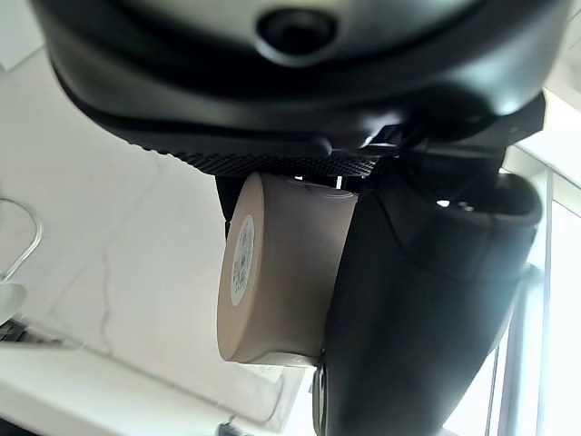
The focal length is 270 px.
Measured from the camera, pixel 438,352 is 6.3 cm away.
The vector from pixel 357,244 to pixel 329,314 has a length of 2.4 cm.
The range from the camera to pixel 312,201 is 9.3 cm.
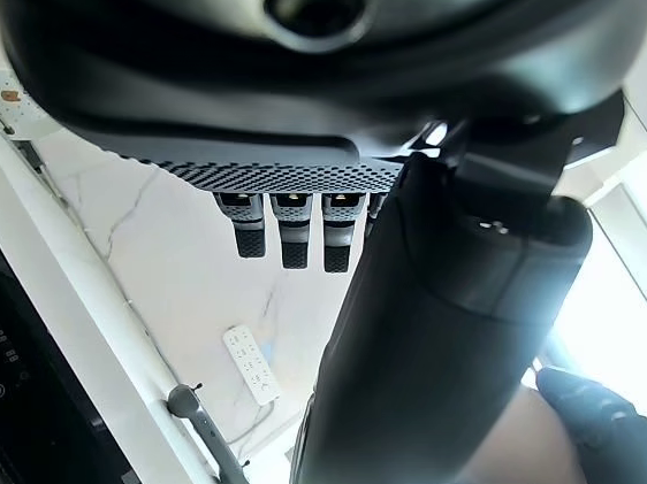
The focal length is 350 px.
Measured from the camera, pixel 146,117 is 5.3 cm away.
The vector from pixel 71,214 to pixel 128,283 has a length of 19.6 cm.
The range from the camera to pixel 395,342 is 6.3 cm.
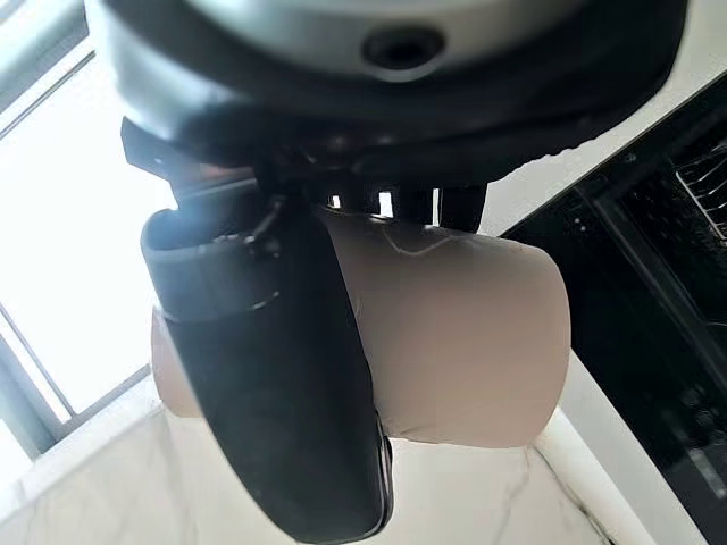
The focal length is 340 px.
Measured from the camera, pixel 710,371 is 33.4 cm away.
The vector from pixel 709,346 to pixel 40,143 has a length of 191.5 cm.
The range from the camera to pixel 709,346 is 33.5 cm.
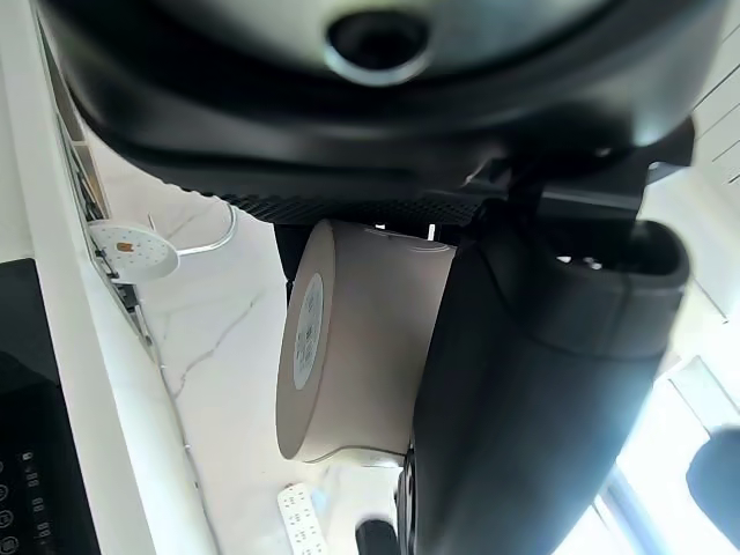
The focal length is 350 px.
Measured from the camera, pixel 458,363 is 6.7 cm away.
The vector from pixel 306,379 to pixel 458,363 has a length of 4.3 cm.
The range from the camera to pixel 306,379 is 9.1 cm.
